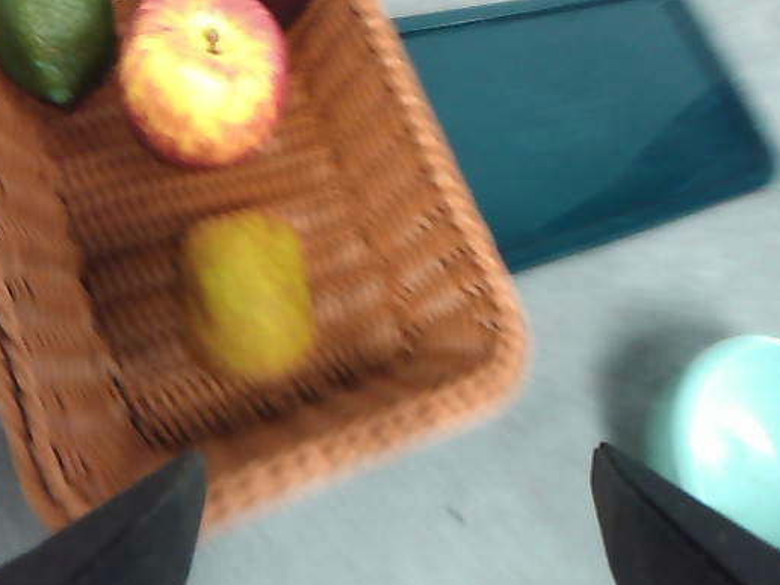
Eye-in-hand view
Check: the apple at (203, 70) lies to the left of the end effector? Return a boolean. true
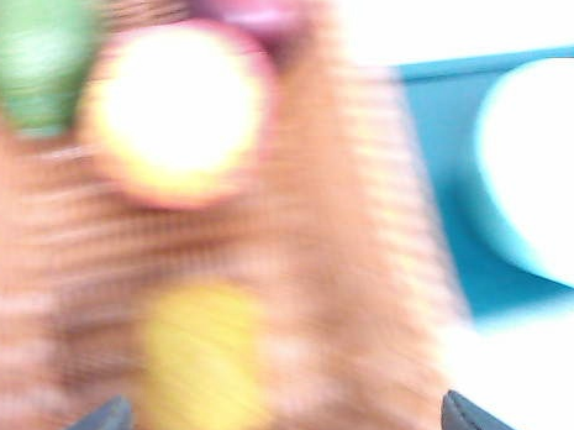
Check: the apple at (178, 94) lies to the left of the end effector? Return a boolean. true
